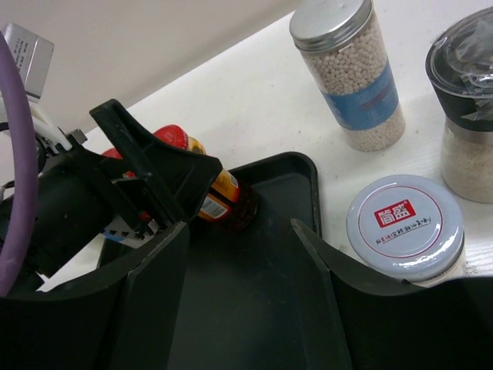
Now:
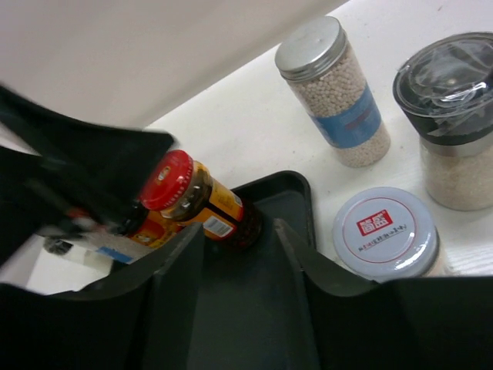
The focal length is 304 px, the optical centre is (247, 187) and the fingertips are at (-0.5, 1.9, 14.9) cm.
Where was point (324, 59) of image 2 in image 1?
[346, 27]
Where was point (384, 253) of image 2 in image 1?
[405, 248]
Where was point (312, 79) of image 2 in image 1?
[330, 50]
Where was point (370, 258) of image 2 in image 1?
[389, 252]
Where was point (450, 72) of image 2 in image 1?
out of view
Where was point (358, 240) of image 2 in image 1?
[376, 231]
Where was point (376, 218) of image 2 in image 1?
[396, 209]
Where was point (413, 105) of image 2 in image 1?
[449, 84]
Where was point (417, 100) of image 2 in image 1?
[452, 78]
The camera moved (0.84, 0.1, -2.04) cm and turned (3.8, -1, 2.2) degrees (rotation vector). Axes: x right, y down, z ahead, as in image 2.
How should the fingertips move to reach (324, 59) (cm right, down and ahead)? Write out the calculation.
In image 1: (346, 27)
Lens distortion: small
With the camera's turn undone = (346, 27) rotated by (-3.8, 1, -2.2) degrees = (343, 47)
Shift in x = 343 − 324 = 19 px
Pixels from centre = 343 − 247 = 96 px
Depth = (focal length × move right − pixels from centre × move ahead) ÷ shift = (304 × 0.84 − 96 × (-2.04)) ÷ 19 = (255.36 − (-195.84)) ÷ 19 = 451.2 ÷ 19 = 23.7 cm
Right of the camera = (x − centre x) × depth ÷ focal length = (324 − 247) × 23.7 ÷ 304 = 6.0 cm
Down from the camera = (y − centre y) × depth ÷ focal length = (59 − 187) × 23.7 ÷ 304 = -10.0 cm
Offset = (right, down, depth) − fingertips = (6.0, -10.0, 23.7) − (-0.5, 1.9, 14.9) = (6.5, -11.9, 8.8) cm
Would the fingertips close on that exact spot? no
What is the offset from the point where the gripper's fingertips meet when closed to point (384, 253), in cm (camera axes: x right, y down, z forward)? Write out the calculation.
In image 1: (405, 248)
Lens distortion: small
With the camera's turn undone = (405, 248) rotated by (-3.8, 1, -2.2) degrees = (417, 264)
Shift in x = 417 − 384 = 33 px
Pixels from centre = 417 − 247 = 170 px
Depth = (focal length × move right − pixels from centre × move ahead) ÷ shift = (304 × 0.84 − 170 × (-2.04)) ÷ 33 = (255.36 − (-346.8)) ÷ 33 = 602.16 ÷ 33 = 18.2 cm
Right of the camera = (x − centre x) × depth ÷ focal length = (384 − 247) × 18.2 ÷ 304 = 8.2 cm
Down from the camera = (y − centre y) × depth ÷ focal length = (253 − 187) × 18.2 ÷ 304 = 4.0 cm
Offset = (right, down, depth) − fingertips = (8.2, 4.0, 18.2) − (-0.5, 1.9, 14.9) = (8.7, 2.1, 3.3) cm
Would the fingertips close on that exact spot? no
